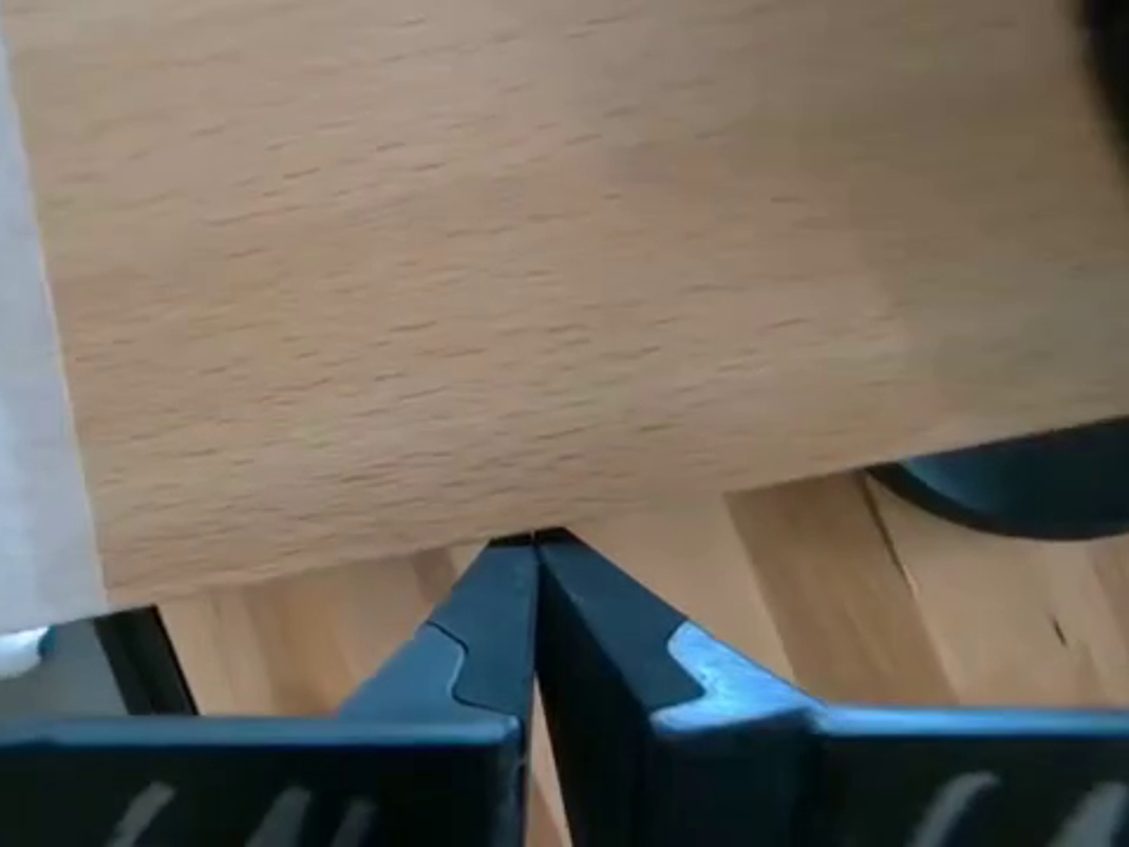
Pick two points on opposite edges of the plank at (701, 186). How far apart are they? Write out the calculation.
True size: about 14.0 cm
Endpoints: (58, 305), (1099, 113)
Size in the image = sqrt((1099 - 58)^2 + (305 - 113)^2) = 1059 px
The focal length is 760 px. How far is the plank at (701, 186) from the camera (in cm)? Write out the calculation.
Depth = focal length * true size / size in the image = 760 * 14.0 / 1059 = 10.0 cm
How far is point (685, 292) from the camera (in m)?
0.099
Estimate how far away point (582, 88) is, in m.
0.099
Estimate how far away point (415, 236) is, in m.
0.100
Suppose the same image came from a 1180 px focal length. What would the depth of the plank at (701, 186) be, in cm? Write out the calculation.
Depth = focal length * true size / size in the image = 1180 * 14.0 / 1059 = 15.6 cm
